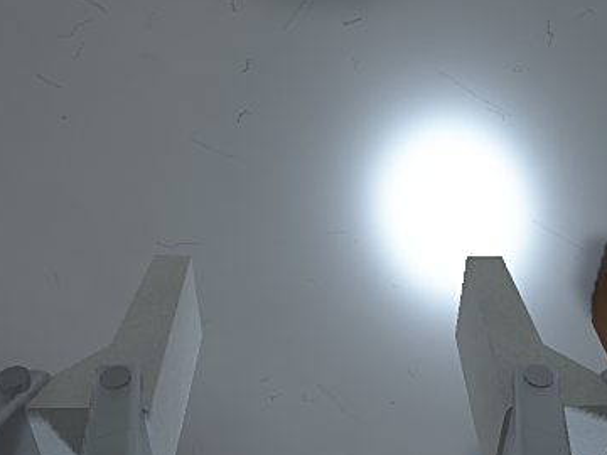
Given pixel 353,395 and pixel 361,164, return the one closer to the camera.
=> pixel 361,164
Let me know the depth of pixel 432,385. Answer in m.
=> 0.333 metres
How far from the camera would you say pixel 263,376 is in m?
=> 0.332 metres
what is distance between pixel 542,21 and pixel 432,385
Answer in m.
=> 0.175 metres
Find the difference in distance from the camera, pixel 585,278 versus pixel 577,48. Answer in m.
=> 0.054 metres
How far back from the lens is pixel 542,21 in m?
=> 0.238 metres
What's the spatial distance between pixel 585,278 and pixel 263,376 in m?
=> 0.152 metres
